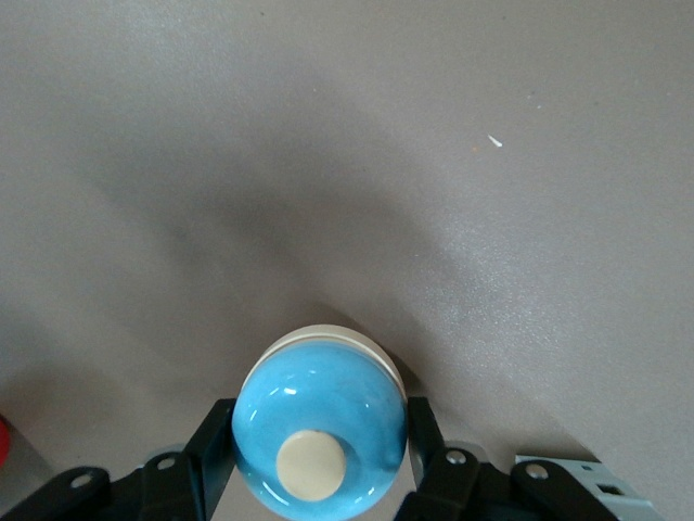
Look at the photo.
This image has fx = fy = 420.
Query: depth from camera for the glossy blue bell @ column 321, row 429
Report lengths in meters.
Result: 0.121 m.
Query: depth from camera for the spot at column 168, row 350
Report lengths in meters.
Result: 0.174 m.
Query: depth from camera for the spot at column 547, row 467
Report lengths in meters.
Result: 0.103 m.
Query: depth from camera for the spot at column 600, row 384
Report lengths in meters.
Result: 0.166 m.
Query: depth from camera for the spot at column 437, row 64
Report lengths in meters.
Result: 0.161 m.
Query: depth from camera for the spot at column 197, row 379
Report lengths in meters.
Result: 0.175 m.
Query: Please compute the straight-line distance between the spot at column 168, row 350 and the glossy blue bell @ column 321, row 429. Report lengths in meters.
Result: 0.087 m.
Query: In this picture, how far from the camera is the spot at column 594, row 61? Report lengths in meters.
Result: 0.158 m.
